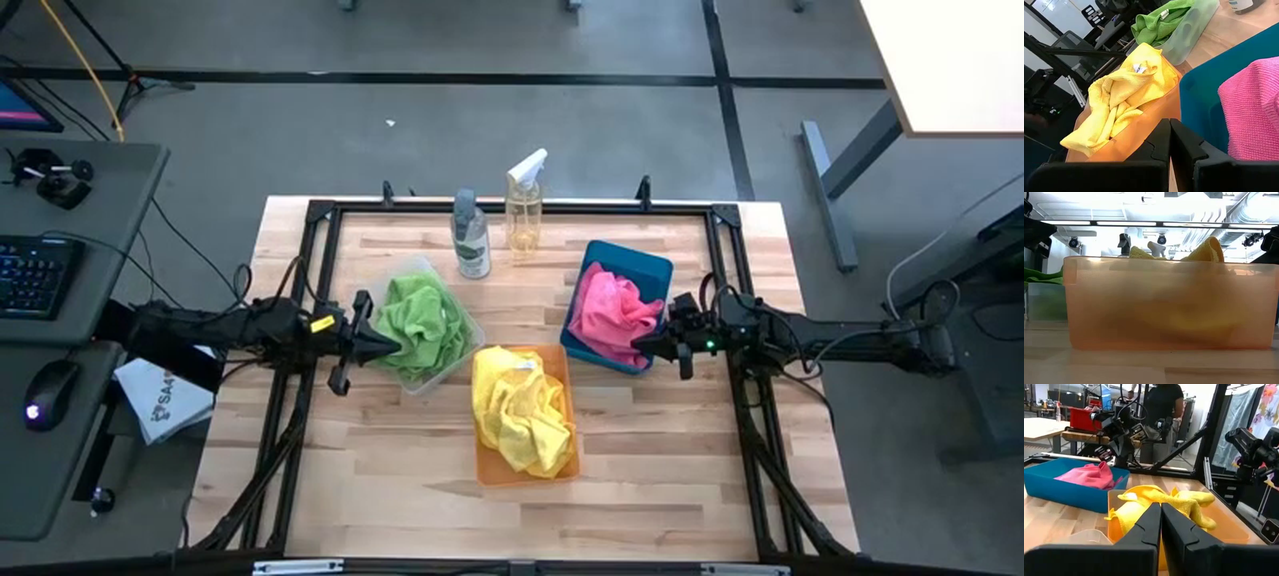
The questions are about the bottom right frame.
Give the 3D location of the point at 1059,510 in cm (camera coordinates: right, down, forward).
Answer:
(-22.6, 7.5, 41.4)

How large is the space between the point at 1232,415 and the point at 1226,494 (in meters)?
3.202

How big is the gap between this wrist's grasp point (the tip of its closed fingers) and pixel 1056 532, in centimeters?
31.9

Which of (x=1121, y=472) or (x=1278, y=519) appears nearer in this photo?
(x=1121, y=472)

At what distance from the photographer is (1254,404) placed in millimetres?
2750

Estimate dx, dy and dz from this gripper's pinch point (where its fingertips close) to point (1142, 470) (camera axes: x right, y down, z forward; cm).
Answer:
(-4.9, -6.4, 66.1)

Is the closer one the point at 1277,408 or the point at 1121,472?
the point at 1121,472

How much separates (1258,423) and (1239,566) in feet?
10.175

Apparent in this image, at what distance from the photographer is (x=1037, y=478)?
0.425m

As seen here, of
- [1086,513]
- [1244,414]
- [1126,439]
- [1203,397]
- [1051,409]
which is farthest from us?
[1203,397]

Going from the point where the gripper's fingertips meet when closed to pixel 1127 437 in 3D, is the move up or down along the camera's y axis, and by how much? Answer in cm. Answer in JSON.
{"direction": "up", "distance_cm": 15.5}

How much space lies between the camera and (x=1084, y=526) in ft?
1.231

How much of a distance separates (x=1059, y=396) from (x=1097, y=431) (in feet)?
10.811

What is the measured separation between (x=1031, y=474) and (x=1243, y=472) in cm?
85.9

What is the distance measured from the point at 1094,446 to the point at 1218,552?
6.875 feet

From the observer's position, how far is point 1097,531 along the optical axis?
26.7cm

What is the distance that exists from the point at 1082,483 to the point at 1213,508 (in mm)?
339

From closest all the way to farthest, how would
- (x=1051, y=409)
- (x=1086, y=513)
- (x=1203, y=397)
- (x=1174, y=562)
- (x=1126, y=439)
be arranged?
(x=1174, y=562), (x=1086, y=513), (x=1126, y=439), (x=1051, y=409), (x=1203, y=397)

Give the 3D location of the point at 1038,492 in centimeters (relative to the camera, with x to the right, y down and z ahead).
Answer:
(-30.1, 3.3, 44.5)

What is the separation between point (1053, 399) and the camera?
4.208 m

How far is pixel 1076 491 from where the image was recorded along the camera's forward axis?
0.417 meters

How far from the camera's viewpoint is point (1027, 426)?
1.685m

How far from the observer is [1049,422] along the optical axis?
7.412 ft

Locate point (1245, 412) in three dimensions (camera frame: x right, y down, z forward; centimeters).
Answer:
(160.4, -114.5, 296.6)

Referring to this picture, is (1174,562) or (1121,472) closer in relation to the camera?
(1174,562)

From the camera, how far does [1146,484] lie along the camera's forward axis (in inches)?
26.35

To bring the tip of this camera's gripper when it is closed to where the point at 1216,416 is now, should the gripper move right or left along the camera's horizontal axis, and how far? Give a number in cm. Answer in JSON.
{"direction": "right", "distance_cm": 27.1}
